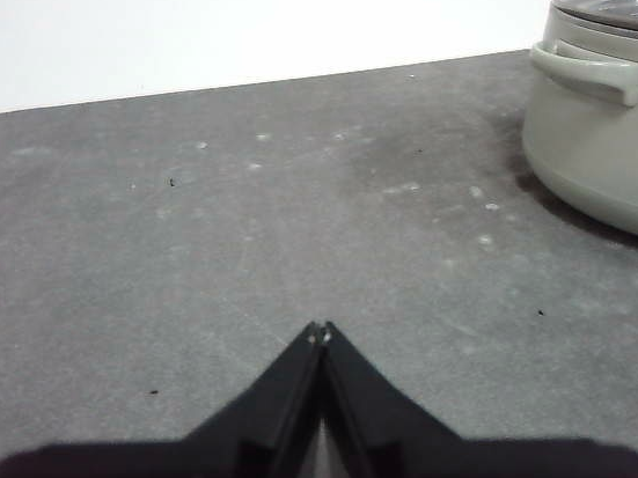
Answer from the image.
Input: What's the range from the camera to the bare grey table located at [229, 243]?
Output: About 38.3 cm.
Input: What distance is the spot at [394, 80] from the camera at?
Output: About 68.7 cm.
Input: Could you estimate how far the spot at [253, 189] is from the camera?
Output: About 45.3 cm.
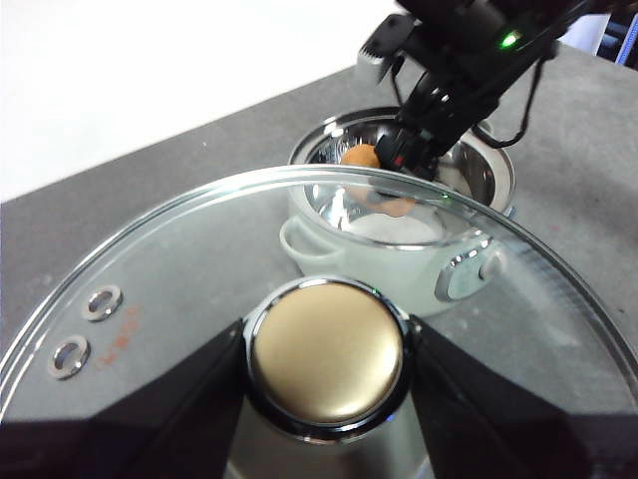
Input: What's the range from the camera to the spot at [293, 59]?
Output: About 84.0 cm.
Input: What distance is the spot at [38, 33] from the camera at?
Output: About 57.9 cm.
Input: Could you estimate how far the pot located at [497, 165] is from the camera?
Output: About 49.6 cm.
